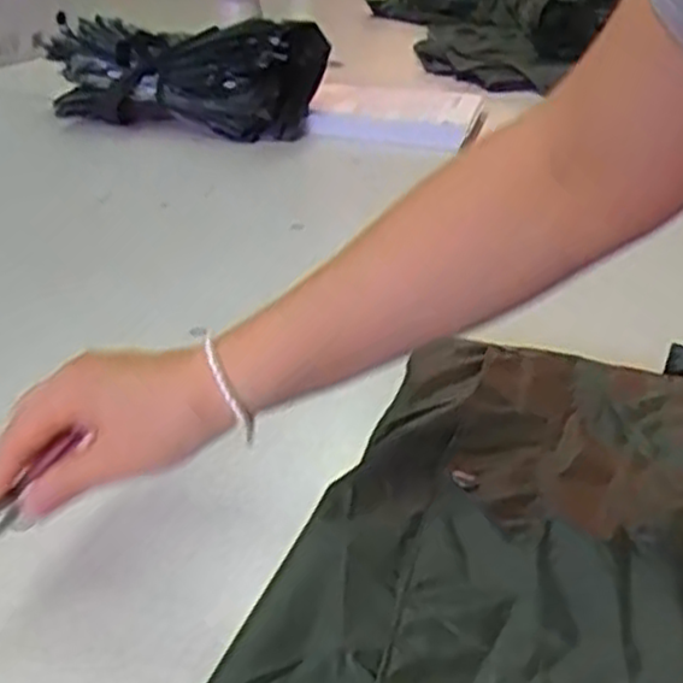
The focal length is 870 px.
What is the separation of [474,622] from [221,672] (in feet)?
0.338

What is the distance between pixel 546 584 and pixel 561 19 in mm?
1553

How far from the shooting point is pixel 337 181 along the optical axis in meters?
1.265

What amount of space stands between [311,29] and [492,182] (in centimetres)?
88.9

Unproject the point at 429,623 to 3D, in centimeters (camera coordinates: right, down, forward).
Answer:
(3.5, 11.3, 34.7)

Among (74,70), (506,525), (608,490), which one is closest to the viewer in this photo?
(506,525)

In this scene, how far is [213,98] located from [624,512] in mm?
955

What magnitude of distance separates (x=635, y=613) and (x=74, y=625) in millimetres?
269

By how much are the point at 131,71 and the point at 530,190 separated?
96.9 cm

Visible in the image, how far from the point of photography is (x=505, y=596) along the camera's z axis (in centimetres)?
35.9

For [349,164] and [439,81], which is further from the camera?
[439,81]

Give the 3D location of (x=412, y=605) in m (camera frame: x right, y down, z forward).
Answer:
(0.029, 0.107, 0.352)

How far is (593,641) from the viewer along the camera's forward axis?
0.342 metres

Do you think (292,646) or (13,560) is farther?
(13,560)

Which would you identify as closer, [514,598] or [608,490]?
[514,598]

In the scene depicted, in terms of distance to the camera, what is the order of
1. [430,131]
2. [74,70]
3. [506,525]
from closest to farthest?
[506,525], [74,70], [430,131]

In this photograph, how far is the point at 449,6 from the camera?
7.520 ft

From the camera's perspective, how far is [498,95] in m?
1.462

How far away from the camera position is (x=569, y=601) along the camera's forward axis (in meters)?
0.356

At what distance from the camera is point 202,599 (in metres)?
0.457

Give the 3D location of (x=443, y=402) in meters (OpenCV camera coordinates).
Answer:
(0.057, 0.034, 0.481)

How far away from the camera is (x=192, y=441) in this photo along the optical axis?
1.381 feet

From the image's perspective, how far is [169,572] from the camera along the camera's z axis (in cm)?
47.2
